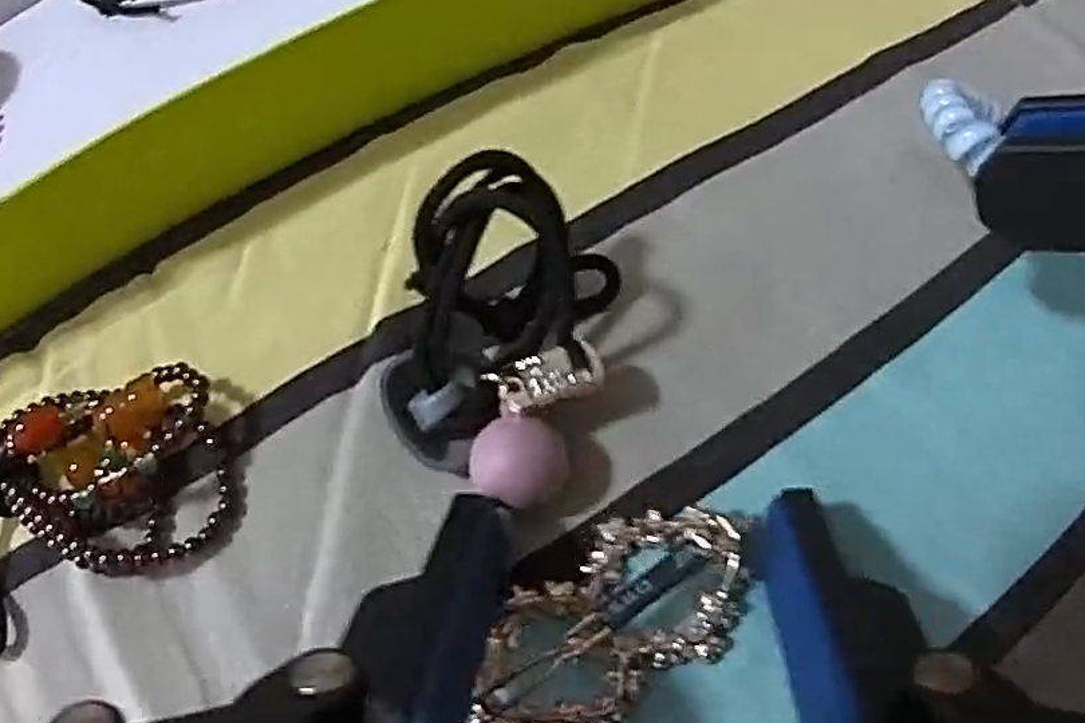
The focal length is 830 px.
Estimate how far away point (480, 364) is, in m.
0.131
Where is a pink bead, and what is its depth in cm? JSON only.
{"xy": [517, 459], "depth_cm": 12.1}
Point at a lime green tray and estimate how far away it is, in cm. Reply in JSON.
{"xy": [153, 170], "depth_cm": 14.3}
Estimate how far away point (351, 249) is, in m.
0.156
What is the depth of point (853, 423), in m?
0.136
